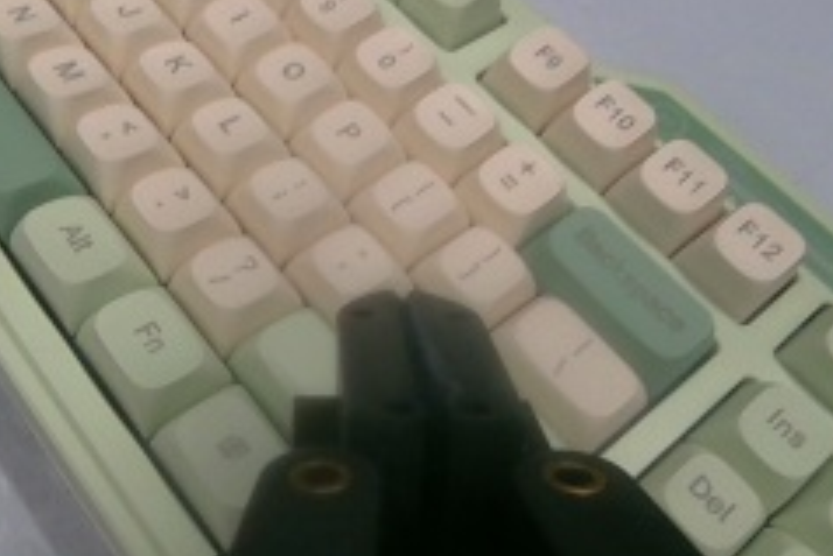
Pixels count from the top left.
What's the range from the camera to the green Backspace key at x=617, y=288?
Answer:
It's about 14 centimeters away.
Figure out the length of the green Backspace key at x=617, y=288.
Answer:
4 centimeters.
